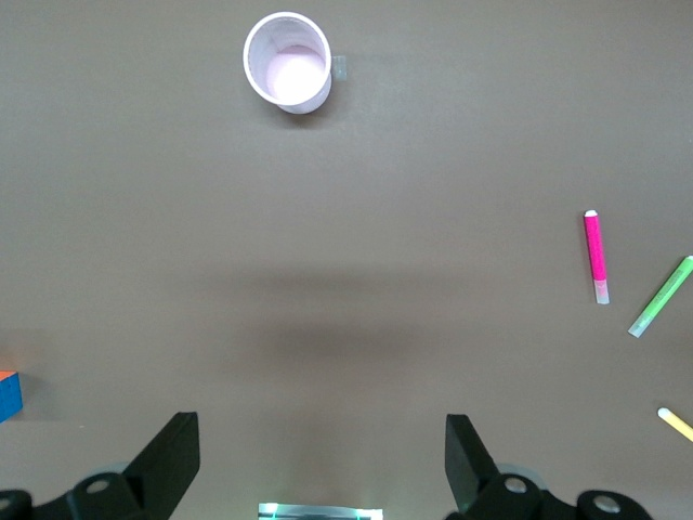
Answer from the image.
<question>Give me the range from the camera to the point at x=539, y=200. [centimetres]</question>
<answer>55.4 centimetres</answer>
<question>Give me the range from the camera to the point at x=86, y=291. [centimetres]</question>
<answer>59.0 centimetres</answer>
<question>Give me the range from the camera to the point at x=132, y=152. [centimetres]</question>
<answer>54.6 centimetres</answer>
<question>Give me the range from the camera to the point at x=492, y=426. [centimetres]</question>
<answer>63.2 centimetres</answer>
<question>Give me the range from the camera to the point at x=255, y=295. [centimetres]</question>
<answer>58.9 centimetres</answer>
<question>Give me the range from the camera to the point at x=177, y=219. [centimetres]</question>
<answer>56.6 centimetres</answer>
